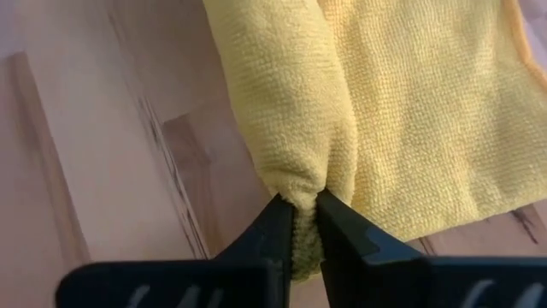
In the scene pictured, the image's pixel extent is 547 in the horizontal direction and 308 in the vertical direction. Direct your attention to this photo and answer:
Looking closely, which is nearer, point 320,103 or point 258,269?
point 258,269

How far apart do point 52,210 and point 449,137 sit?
193 millimetres

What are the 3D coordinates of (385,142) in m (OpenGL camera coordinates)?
(0.051, 0.006, -0.126)

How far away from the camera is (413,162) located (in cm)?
12.6

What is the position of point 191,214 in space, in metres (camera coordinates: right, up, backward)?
(-0.041, -0.029, -0.134)

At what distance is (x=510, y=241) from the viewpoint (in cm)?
13.1

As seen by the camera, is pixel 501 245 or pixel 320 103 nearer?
pixel 320 103

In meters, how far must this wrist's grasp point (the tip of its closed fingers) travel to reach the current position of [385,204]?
0.039

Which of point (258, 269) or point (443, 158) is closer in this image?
point (258, 269)

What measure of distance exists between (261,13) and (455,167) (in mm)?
110

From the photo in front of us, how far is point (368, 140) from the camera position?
4.92 inches

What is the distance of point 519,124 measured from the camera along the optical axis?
5.14 inches

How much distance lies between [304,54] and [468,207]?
10.2 centimetres

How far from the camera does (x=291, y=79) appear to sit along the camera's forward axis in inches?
3.93

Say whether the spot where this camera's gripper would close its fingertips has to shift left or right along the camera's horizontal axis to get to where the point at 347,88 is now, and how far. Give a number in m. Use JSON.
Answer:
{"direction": "right", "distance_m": 0.022}

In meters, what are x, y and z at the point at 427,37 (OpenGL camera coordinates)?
(0.078, 0.060, -0.139)

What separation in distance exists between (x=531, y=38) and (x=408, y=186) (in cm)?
10.7

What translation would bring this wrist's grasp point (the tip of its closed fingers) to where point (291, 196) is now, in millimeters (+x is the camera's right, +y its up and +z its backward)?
(-5, 5, 16)

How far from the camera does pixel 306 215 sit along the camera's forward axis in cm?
9.2

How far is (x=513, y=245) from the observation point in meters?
0.131

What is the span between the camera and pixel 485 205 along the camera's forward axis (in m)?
0.128

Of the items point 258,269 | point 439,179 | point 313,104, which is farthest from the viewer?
point 439,179

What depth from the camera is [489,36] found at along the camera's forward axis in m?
0.142

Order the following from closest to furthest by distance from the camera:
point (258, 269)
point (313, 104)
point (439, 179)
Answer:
point (258, 269), point (313, 104), point (439, 179)

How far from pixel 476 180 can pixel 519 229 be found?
3.4cm

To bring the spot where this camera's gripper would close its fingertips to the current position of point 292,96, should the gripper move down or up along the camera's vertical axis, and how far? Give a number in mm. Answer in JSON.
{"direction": "up", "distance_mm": 40}

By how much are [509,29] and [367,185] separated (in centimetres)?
11.8
